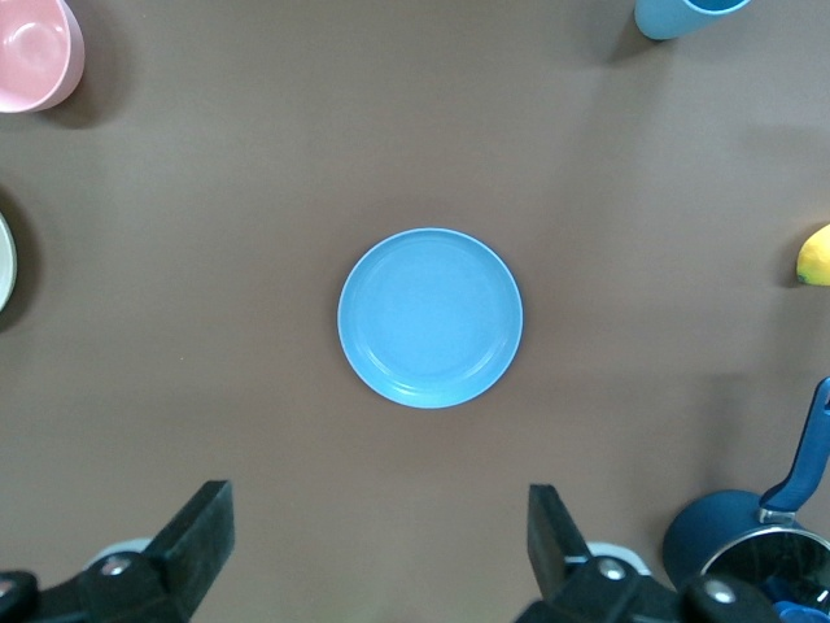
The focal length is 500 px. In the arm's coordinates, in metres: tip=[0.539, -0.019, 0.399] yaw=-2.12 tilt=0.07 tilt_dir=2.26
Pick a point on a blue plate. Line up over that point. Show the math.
Blue plate: at (429, 318)
Where the gripper would land: (413, 302)
Gap right in the picture ≈ 0.018 m
Gap up in the picture ≈ -0.018 m
Picture right, in the arm's axes = (cos(yaw), sin(yaw)) = (cos(-2.12), sin(-2.12)) = (-0.522, -0.853)
Picture up, in the arm's axes = (-sin(yaw), cos(yaw)) = (0.853, -0.522)
Move = gap right × picture right + gap up × picture up = 0.018 × (-0.522, -0.853) + (-0.018) × (0.853, -0.522) = (-0.025, -0.006) m
Target = tip + move = (0.539, -0.019) + (-0.025, -0.006) = (0.514, -0.025) m
Distance to move = √((-0.025)² + (-0.006)²) = 0.026 m
Already lined up (within 0.02 m)? 0.026 ≥ 0.02, so no
